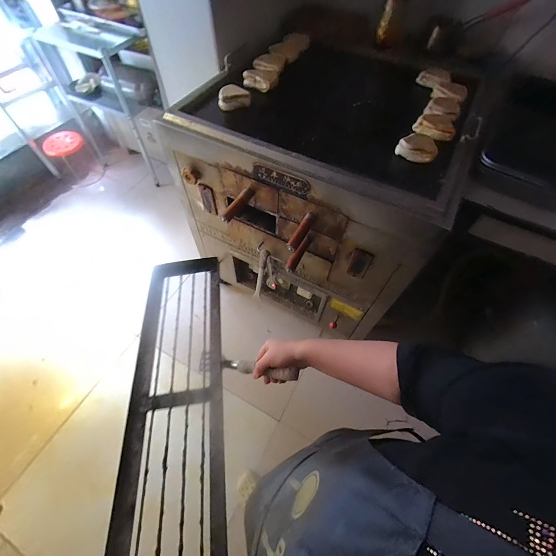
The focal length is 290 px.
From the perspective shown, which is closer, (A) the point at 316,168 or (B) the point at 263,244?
(A) the point at 316,168

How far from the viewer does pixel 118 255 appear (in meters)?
2.22

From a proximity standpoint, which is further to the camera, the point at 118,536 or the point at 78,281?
the point at 78,281

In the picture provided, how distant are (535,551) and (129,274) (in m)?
2.49

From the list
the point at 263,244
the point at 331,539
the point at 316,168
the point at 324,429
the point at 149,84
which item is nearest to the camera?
the point at 331,539

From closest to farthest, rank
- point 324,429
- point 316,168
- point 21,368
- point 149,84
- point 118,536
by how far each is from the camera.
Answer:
point 118,536 → point 316,168 → point 324,429 → point 21,368 → point 149,84

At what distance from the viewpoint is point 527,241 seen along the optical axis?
81.4cm

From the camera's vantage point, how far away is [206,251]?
1321 millimetres

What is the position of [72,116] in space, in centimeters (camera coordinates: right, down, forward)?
(-148.7, -117.2, 207.5)

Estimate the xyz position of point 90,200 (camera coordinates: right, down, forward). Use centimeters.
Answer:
(-138.1, -57.0, 211.8)

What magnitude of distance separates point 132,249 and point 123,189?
1.469 feet

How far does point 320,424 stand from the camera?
4.032 ft

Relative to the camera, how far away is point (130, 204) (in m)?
2.19

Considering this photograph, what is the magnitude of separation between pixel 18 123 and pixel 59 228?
69.6cm

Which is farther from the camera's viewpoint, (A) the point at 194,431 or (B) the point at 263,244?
(B) the point at 263,244

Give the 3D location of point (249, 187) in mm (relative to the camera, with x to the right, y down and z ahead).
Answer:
(-82, -267, 842)

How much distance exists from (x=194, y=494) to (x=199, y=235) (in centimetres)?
97.6

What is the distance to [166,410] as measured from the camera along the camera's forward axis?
1.817 feet

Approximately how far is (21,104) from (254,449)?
2.52 meters

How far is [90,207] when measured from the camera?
2.12 metres

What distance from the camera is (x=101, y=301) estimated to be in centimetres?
218.5

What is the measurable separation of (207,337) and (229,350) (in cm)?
95.8

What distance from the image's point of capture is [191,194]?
41.16 inches
